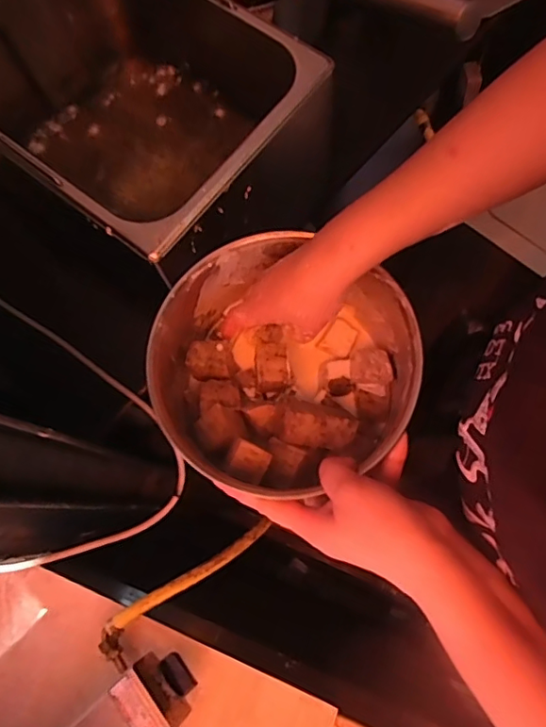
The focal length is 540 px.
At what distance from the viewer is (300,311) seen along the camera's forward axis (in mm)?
415

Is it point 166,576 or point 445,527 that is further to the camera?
point 166,576

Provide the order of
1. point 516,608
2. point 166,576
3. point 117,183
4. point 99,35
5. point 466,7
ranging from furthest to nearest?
point 166,576 → point 99,35 → point 117,183 → point 466,7 → point 516,608

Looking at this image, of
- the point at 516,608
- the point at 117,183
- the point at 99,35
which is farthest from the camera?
the point at 99,35

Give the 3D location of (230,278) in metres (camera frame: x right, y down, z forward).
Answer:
(-0.038, -0.077, 0.486)

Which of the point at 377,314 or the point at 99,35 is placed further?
the point at 99,35

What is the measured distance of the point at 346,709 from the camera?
2.331ft

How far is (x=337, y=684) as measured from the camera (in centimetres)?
73.7

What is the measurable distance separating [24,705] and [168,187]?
0.688 metres

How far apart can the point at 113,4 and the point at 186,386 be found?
46.7cm

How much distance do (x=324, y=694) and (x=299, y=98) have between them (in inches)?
28.09

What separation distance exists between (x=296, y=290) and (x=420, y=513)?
0.589ft

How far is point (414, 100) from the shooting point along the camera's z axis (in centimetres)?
92.6

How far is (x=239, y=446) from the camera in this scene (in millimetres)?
427

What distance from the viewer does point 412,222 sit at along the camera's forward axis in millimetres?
363

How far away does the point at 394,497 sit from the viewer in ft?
1.119

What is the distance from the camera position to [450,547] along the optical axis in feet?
1.070

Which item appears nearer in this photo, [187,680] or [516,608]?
[516,608]

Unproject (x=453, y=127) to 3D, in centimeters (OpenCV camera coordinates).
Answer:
(11.4, -14.9, 33.7)

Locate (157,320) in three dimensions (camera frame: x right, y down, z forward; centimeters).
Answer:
(-9.3, -3.5, 43.6)

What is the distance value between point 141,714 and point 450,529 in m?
0.486

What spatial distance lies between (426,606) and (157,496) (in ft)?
1.538

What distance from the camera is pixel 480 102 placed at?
1.082 ft
